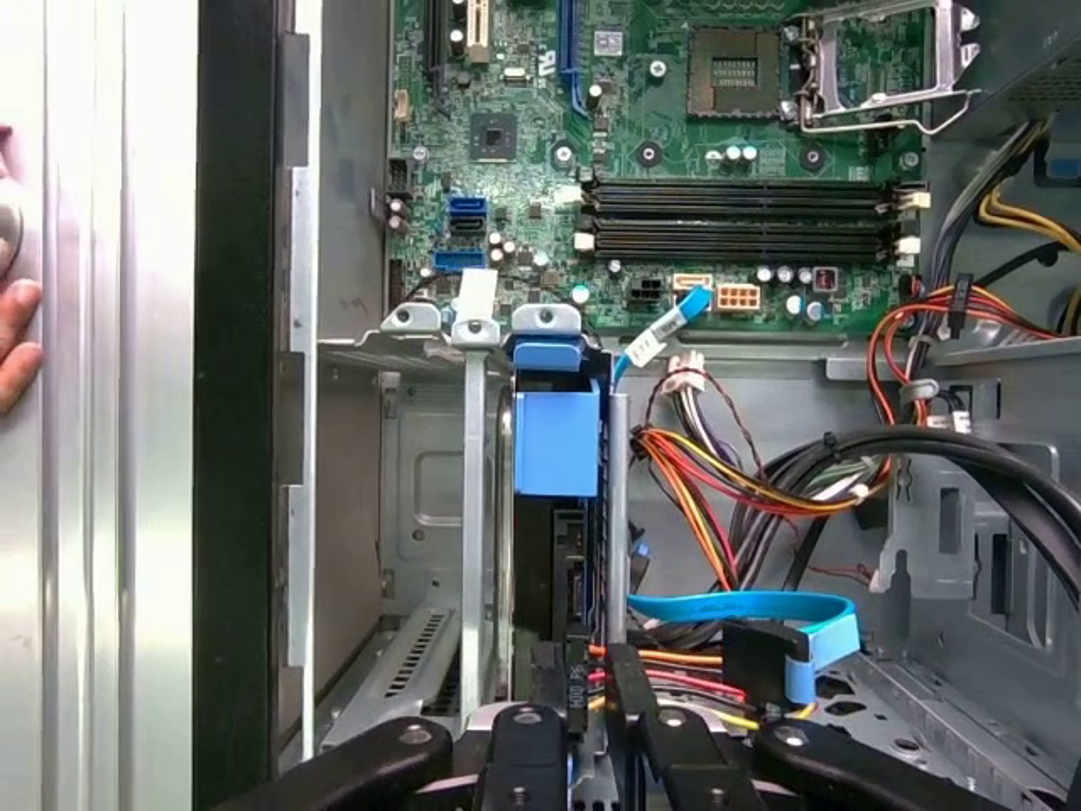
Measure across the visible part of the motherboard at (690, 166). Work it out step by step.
True size ≈ 24.0 cm
Edge pixels: (389, 164), (921, 168)
Apparent size = √((921 - 389)² + (168 - 164)²) = 532 px
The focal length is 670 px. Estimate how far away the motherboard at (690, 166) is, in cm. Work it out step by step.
Distance from the camera = focal length × true size / apparent size = 670 × 24.0 / 532 = 30.2 cm
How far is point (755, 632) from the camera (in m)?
0.126
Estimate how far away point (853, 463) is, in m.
0.277
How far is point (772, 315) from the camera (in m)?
0.304
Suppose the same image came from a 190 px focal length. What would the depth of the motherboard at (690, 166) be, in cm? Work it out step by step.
Distance from the camera = focal length × true size / apparent size = 190 × 24.0 / 532 = 8.6 cm
